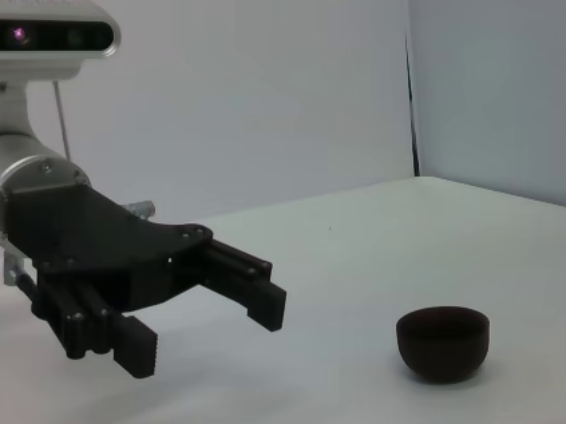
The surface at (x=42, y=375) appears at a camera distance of 51.8cm.
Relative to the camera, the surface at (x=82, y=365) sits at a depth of 52.5cm.
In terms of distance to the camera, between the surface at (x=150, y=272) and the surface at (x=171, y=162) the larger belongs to the surface at (x=171, y=162).
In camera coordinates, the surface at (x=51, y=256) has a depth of 38.7cm.
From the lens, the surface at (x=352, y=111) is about 92.6cm away.
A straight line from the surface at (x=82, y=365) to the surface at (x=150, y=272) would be 16.0cm long.
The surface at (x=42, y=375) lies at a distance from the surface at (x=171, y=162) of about 36.9cm.
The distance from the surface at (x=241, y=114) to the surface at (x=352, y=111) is 13.6cm.
